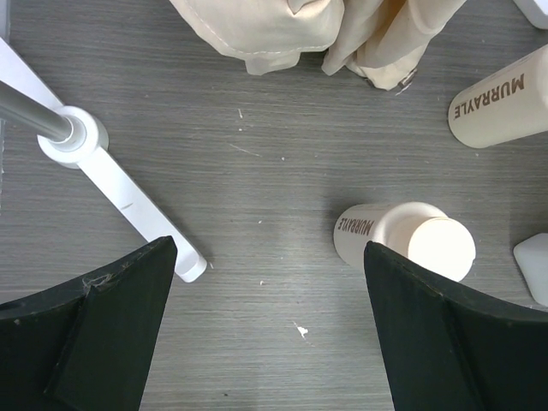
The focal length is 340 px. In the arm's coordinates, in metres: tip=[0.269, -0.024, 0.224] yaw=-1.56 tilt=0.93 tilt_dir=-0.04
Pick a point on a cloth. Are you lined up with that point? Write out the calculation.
Cloth: pixel (378, 38)
Where the gripper would land, going straight down: (257, 231)
Offset right in the image ≈ 0.079 m
Offset up in the image ≈ 0.139 m
Image right, in the arm's axes = (cos(yaw), sin(yaw)) = (cos(-1.56), sin(-1.56)) = (0.011, -1.000)
Image up, in the arm's axes = (-sin(yaw), cos(yaw)) = (1.000, 0.011)
Move = offset right * image right + offset up * image up = 0.079 * (0.011, -1.000) + 0.139 * (1.000, 0.011) = (0.140, -0.077) m
Target = tip + move = (0.269, -0.024) + (0.140, -0.077) = (0.409, -0.101) m
Distance to move = sqrt(0.140^2 + (-0.077)^2) = 0.160 m
Lined up (within 0.02 m)? 0.160 >= 0.02, so no
